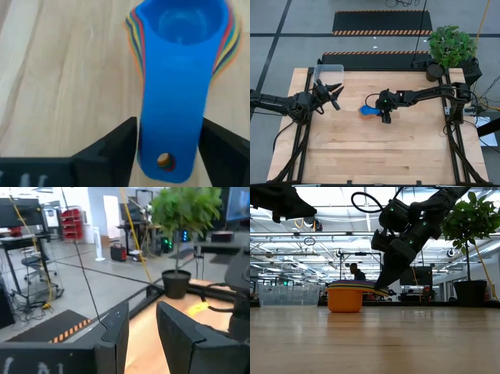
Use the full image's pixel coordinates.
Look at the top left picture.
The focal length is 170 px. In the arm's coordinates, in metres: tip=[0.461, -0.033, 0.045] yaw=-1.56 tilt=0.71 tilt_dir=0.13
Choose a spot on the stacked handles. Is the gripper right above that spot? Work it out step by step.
Stacked handles: pixel (172, 112)
Going straight down, the gripper lands at: (165, 123)
Offset right in the picture ≈ 0.003 m
Offset up in the picture ≈ 0.000 m
Picture right, in the arm's axes = (cos(yaw), sin(yaw)) = (cos(-1.56), sin(-1.56)) = (0.011, -1.000)
Picture up, in the arm's axes = (-sin(yaw), cos(yaw)) = (1.000, 0.011)
Move = offset right × picture right + offset up × picture up = 0.003 × (0.011, -1.000) + 0.000 × (1.000, 0.011) = (0.000, -0.003) m
Goal = tip + move = (0.461, -0.033) + (0.000, -0.003) = (0.461, -0.036) m
Length of the move = √(0.000² + (-0.003)²) = 0.003 m
Lined up (within 0.02 m)? 0.003 < 0.02, so yes
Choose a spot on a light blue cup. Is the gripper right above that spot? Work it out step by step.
Light blue cup: pixel (182, 23)
Going straight down, the gripper lands at: (165, 123)
Offset right in the picture ≈ 0.012 m
Offset up in the picture ≈ 0.052 m
Picture right, in the arm's axes = (cos(yaw), sin(yaw)) = (cos(-1.56), sin(-1.56)) = (0.011, -1.000)
Picture up, in the arm's axes = (-sin(yaw), cos(yaw)) = (1.000, 0.011)
Move = offset right × picture right + offset up × picture up = 0.012 × (0.011, -1.000) + 0.052 × (1.000, 0.011) = (0.052, -0.011) m
Goal = tip + move = (0.461, -0.033) + (0.052, -0.011) = (0.513, -0.044) m
Length of the move = √(0.052² + (-0.011)²) = 0.053 m
Lined up (within 0.02 m)? 0.053 ≥ 0.02, so no
